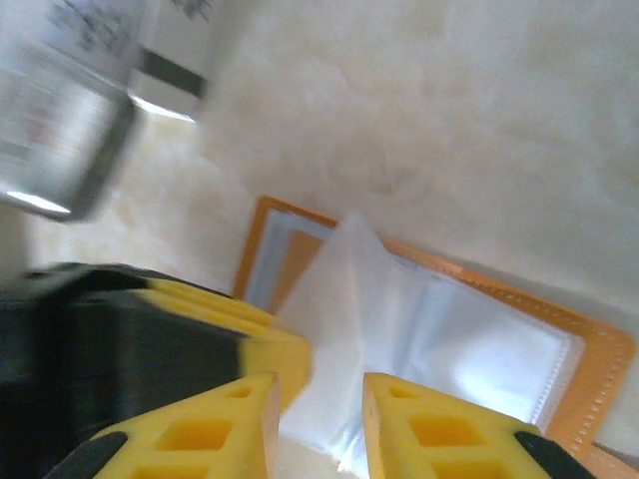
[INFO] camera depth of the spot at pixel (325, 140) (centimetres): 19
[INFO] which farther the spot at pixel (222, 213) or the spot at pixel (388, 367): spot at pixel (222, 213)
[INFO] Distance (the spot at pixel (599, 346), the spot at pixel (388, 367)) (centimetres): 7
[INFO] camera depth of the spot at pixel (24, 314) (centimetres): 9
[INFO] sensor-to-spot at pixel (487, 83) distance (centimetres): 15
